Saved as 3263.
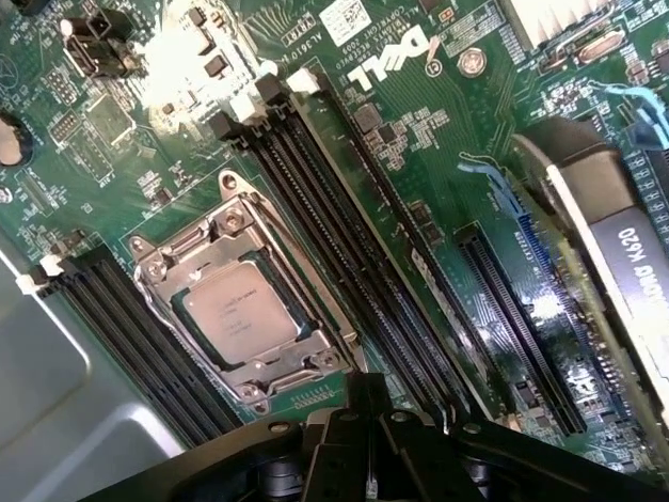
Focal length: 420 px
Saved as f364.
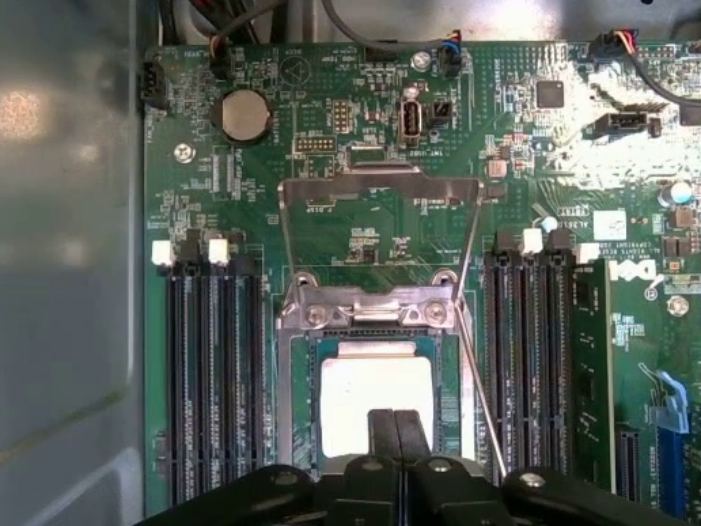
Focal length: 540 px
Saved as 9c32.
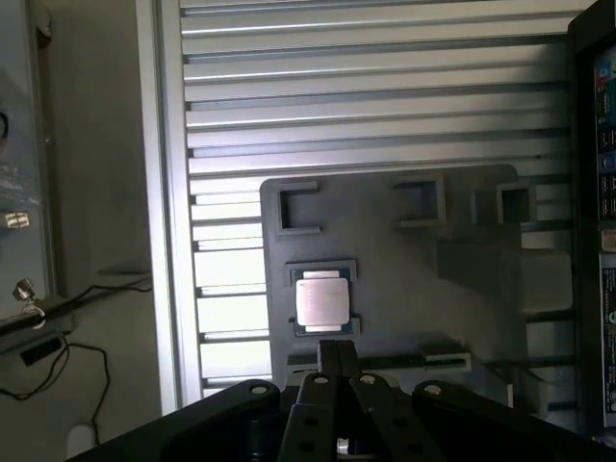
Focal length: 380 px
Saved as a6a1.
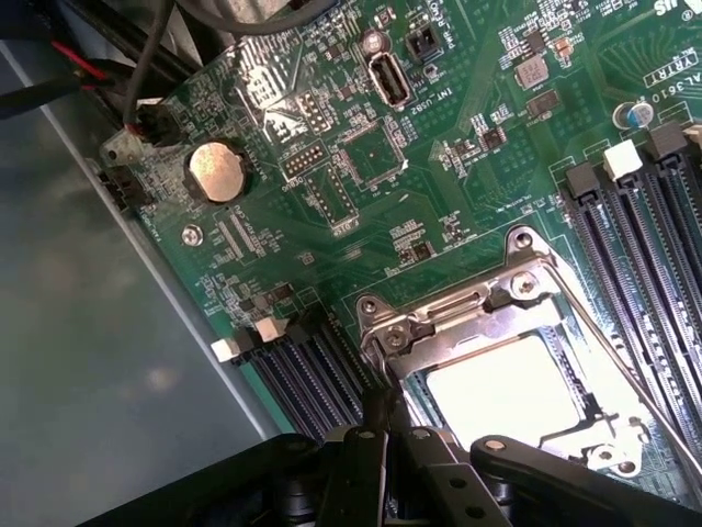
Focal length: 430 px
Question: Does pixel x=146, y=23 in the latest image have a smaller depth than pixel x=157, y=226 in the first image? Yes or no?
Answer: Yes

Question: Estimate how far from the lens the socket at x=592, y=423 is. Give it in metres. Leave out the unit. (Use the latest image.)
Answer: 0.146

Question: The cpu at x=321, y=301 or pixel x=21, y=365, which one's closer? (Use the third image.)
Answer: cpu at x=321, y=301

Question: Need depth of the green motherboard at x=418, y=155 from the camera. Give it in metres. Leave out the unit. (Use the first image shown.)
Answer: 0.142

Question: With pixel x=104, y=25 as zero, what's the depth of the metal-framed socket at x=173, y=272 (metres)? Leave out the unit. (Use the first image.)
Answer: 0.033

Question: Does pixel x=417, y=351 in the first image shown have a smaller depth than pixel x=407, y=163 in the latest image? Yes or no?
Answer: No

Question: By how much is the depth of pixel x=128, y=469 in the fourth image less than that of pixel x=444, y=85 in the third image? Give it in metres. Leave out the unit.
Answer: 0.196

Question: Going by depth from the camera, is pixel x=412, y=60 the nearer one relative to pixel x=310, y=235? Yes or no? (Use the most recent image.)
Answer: Yes

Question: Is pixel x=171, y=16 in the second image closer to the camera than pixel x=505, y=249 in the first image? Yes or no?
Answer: No

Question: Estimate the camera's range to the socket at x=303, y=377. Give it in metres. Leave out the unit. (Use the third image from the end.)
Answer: 0.207

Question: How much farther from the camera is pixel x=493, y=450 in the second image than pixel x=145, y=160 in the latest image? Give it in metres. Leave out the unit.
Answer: 0.053

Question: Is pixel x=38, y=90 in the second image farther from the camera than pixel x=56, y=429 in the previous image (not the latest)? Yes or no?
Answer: No

